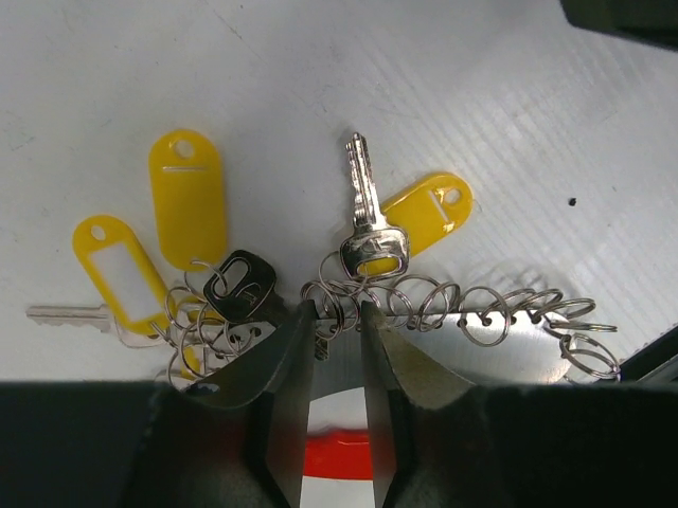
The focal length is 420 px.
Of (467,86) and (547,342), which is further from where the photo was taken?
(547,342)

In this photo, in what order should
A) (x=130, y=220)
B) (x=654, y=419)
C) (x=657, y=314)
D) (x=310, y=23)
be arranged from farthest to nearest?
(x=657, y=314) → (x=130, y=220) → (x=310, y=23) → (x=654, y=419)

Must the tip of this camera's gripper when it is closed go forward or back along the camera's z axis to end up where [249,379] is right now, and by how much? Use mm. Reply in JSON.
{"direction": "back", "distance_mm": 70}

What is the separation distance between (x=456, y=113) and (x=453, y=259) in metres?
0.051

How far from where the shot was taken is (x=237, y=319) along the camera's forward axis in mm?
147

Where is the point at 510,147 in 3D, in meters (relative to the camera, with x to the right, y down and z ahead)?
(0.056, -0.037, 0.137)

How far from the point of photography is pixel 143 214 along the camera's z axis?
0.142 m

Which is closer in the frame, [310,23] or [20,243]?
[310,23]

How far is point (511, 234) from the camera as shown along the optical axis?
0.149m

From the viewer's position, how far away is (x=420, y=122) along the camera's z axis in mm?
132

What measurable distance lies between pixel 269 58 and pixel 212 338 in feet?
0.324

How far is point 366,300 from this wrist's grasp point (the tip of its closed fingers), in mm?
12

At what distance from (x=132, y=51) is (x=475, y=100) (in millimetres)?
105

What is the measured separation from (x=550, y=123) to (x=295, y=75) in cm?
8.3

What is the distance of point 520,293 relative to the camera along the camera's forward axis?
0.159 meters

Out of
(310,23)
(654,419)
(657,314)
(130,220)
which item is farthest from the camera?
(657,314)

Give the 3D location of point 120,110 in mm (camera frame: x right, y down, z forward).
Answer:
(-69, -47, 128)

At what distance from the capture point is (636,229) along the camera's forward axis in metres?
0.151

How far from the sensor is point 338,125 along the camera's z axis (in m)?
0.132

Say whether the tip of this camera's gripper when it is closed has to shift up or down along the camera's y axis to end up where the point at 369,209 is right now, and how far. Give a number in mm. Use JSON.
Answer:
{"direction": "up", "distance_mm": 34}

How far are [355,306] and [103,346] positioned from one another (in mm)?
102

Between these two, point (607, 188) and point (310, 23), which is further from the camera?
point (607, 188)

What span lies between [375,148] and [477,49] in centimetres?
4.2

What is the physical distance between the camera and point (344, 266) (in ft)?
0.478

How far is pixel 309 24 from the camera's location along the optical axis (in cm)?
12.0

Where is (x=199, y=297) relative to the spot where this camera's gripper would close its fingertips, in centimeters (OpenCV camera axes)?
(-5.0, -0.3, 0.3)

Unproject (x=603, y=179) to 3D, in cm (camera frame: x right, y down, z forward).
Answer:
(9.1, -2.8, 14.3)
